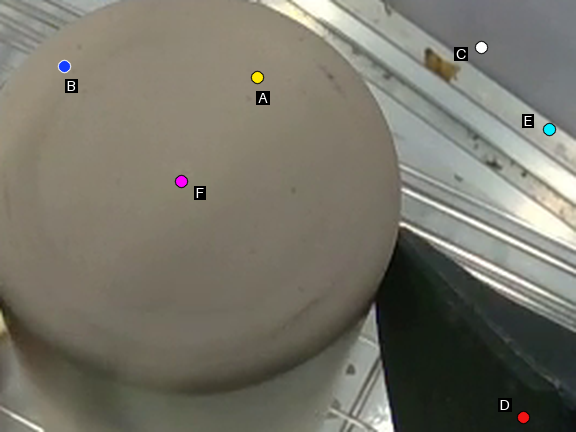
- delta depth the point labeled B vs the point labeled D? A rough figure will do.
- 4 cm
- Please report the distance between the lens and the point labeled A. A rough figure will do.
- 12 cm
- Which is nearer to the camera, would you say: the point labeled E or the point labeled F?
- The point labeled F
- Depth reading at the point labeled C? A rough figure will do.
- 37 cm
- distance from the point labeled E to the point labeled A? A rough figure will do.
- 29 cm
